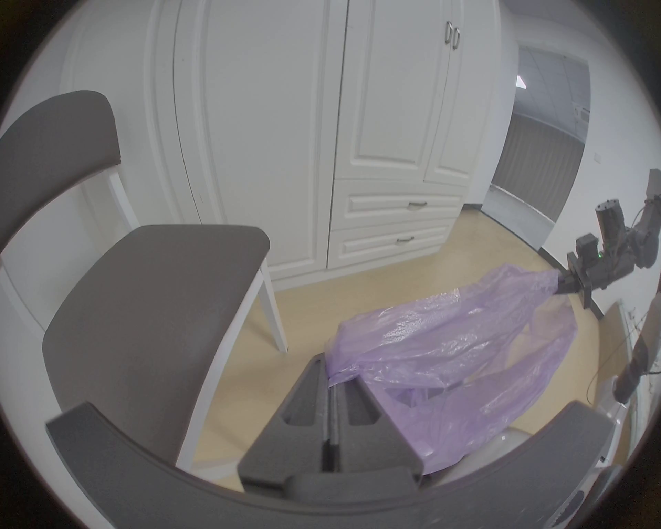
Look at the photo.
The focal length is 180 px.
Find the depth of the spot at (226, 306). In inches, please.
6.9in.
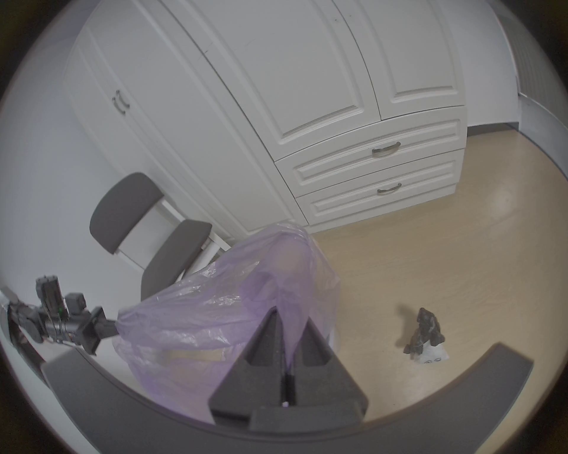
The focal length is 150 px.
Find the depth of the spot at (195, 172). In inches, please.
23.0in.
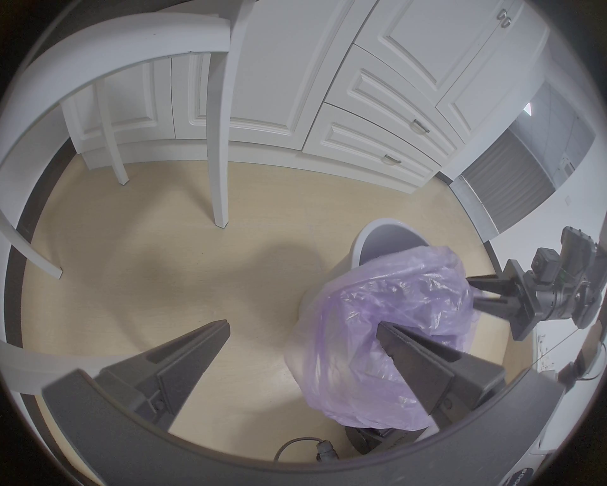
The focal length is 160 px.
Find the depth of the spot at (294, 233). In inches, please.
17.7in.
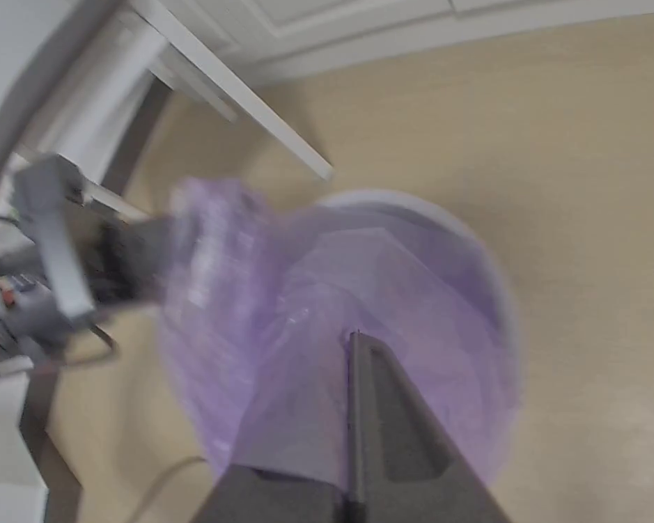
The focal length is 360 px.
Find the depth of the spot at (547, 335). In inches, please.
14.8in.
